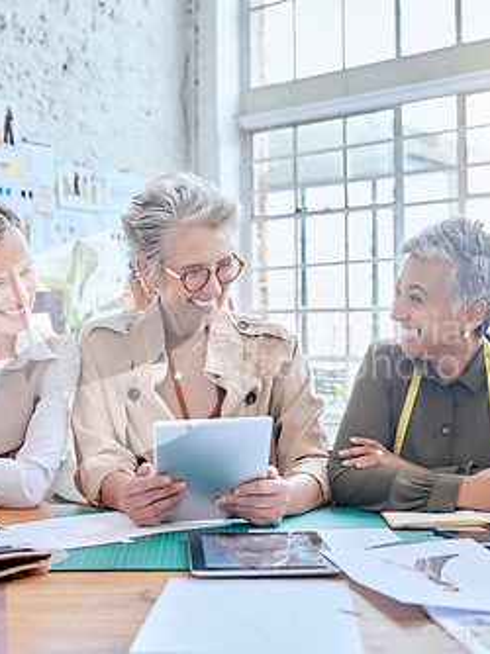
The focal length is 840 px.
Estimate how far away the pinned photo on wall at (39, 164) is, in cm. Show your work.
Edge pixels: (37, 141), (37, 187)
Actual span ≈ 26.7 cm
Span in the image = 187 - 141 = 46 px
Depth = focal length · actual span / span in the image = 840 · 26.7 / 46 = 487.6 cm
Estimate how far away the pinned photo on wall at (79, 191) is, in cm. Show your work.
Edge pixels: (56, 188), (102, 188)
Actual span ≈ 28.4 cm
Span in the image = 102 - 56 = 46 px
Depth = focal length · actual span / span in the image = 840 · 28.4 / 46 = 518.6 cm
